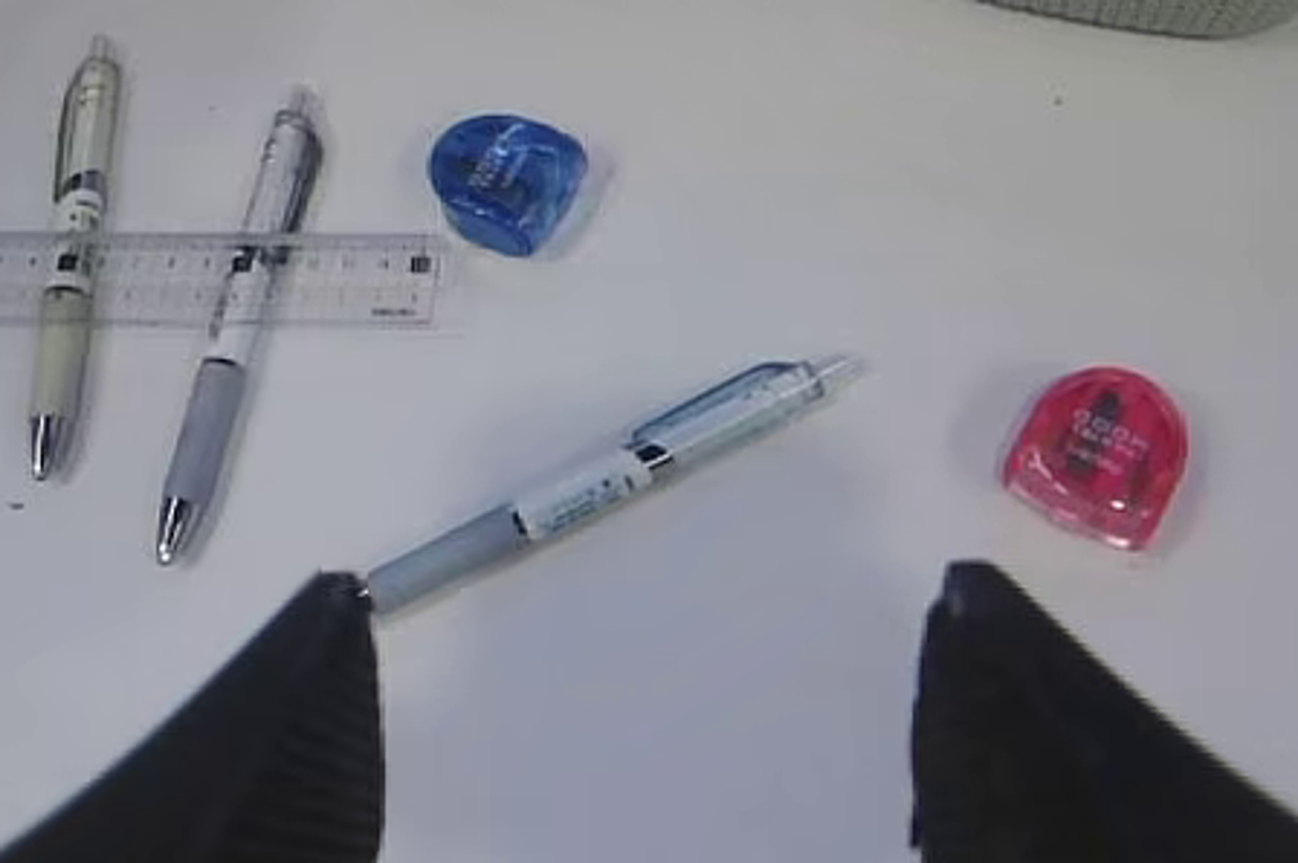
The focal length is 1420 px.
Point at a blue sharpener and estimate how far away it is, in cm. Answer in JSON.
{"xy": [505, 183], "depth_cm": 38.8}
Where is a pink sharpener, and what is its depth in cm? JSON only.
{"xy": [1102, 456], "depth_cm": 33.3}
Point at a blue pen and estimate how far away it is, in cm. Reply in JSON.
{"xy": [604, 490], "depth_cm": 35.0}
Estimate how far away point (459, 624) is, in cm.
34.6
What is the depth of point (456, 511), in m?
0.361
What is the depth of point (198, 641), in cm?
35.0
